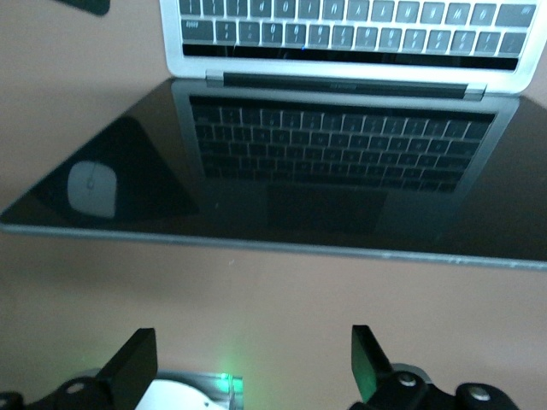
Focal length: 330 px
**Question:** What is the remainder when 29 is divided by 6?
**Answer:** The remainder when 29 is divided by 6 is 5.

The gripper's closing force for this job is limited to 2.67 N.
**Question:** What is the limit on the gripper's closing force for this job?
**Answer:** The gripper's closing force is limited to 2.67 N.

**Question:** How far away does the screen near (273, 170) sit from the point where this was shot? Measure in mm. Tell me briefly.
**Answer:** 171 millimeters.

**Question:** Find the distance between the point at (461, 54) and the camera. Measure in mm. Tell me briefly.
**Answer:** Close to 262 millimeters.

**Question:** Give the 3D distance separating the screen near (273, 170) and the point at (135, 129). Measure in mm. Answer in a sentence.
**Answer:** It comes to 97 millimeters.

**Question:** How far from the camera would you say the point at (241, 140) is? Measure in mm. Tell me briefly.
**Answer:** Somewhere near 198 millimeters.

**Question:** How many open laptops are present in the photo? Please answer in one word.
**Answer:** One

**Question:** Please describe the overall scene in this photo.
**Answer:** An open laptop rests on a plain beige surface, with its dark, glossy screen reflecting the keyboard and a computer mouse. Two black gripper parts are visible along the bottom edge, with a white object partly in view near the left one.

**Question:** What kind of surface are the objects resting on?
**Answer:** The objects are resting on a plain, smooth surface of a beige or light brown colour.

